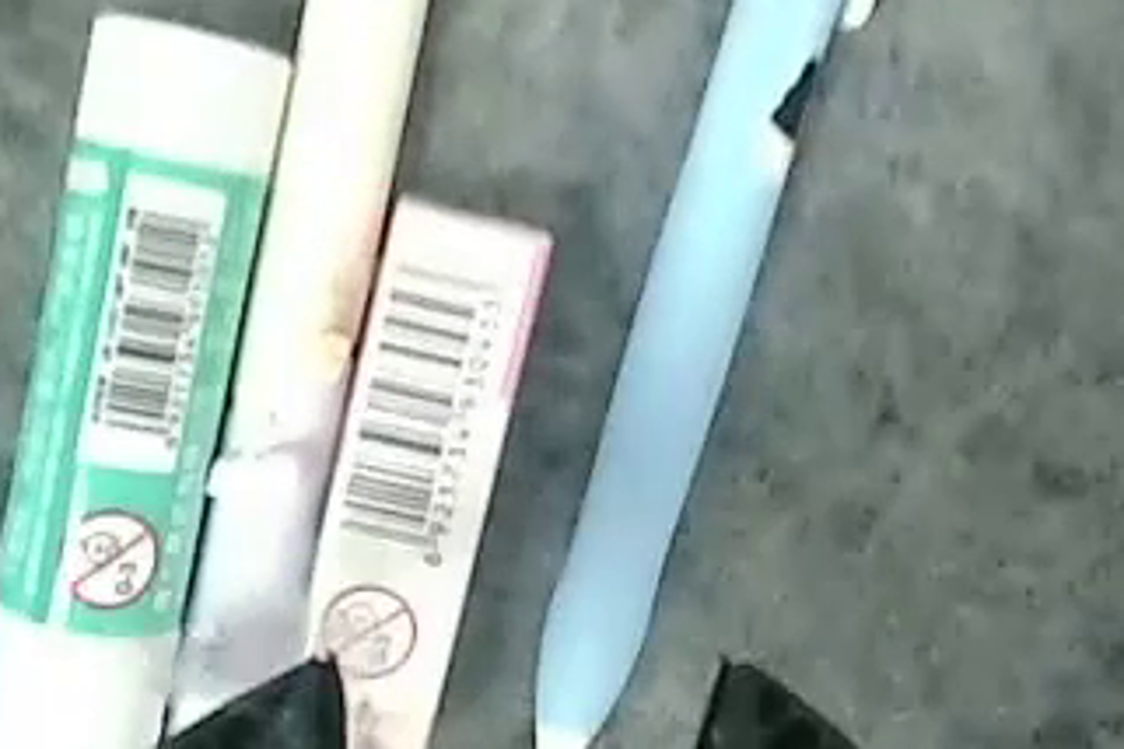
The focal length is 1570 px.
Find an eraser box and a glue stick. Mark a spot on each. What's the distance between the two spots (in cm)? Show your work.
Eraser box: pixel (425, 470), depth: about 16.0 cm
Glue stick: pixel (120, 418), depth: about 15.5 cm
Difference in the image plane: about 3.0 cm
Depth difference = 16.0 - 15.5 = 0.5 cm
Total distance = sqrt(difference in the image plane^2 + depth difference^2) = sqrt(3.0^2 + 0.5^2) = 3.0 cm
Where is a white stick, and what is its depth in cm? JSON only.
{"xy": [355, 85], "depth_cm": 15.7}
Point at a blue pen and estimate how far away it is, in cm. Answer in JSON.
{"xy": [754, 194], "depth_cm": 16.3}
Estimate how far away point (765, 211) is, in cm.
16.5
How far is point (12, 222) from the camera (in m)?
0.167
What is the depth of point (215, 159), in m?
0.152
